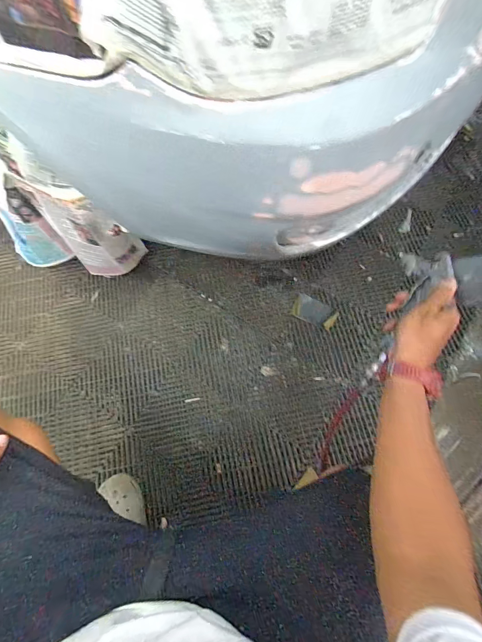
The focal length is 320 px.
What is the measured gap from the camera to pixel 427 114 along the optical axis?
16.89 inches

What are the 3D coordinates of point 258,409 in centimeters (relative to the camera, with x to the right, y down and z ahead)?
(4.5, 22.7, 82.1)

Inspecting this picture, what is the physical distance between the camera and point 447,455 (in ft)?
3.519

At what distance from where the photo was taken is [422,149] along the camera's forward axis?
50.2 centimetres

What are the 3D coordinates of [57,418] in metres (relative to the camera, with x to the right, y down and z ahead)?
(-0.476, 0.253, 0.825)

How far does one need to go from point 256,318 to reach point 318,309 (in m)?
0.173

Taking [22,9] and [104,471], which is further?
[104,471]

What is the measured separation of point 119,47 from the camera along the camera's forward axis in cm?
31.5

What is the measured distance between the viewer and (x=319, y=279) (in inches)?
36.05

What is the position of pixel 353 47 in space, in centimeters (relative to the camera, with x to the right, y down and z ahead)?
(12.2, -29.7, 34.1)

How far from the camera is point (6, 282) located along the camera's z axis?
95.3 cm

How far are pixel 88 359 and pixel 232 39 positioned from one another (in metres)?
0.794

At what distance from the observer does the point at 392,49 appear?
368mm

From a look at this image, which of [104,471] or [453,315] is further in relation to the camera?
[104,471]

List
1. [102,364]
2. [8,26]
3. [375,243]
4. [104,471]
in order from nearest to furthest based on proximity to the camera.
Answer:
[8,26] < [104,471] < [102,364] < [375,243]

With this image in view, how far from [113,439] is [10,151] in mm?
652

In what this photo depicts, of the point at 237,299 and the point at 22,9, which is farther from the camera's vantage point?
the point at 237,299

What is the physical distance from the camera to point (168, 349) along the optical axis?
2.870 feet

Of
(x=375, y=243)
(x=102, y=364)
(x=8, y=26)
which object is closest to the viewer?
(x=8, y=26)

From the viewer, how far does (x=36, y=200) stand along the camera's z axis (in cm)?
64.0

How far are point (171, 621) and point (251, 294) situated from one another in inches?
27.76

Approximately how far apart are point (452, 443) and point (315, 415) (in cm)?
57.0

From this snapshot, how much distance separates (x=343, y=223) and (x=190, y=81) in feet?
1.249
